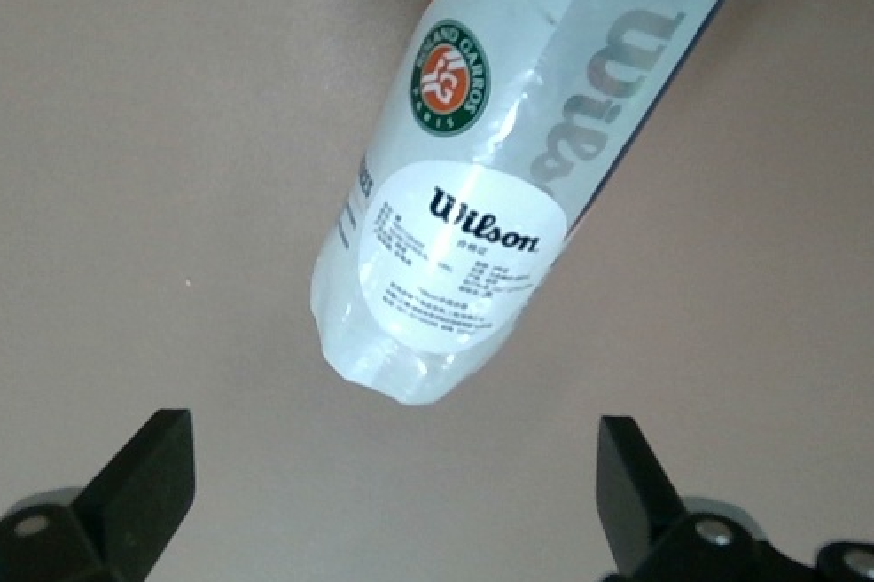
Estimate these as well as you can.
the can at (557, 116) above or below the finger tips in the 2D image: Above.
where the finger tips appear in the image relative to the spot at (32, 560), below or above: Above.
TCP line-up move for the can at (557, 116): 2 inches to the right / 3 inches up.
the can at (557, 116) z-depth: 7 inches.
